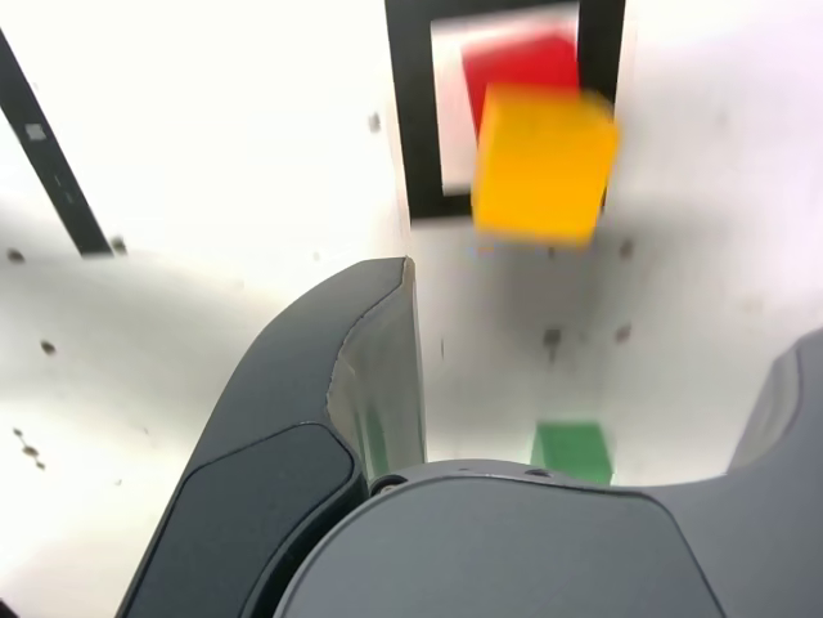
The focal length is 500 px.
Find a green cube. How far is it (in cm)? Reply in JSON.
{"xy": [572, 452], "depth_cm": 32.0}
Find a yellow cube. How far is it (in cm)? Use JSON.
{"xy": [543, 162], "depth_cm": 17.1}
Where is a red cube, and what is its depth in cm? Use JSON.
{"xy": [515, 67], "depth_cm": 18.6}
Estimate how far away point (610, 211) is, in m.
0.25
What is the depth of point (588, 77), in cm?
21.7
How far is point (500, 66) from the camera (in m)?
0.19
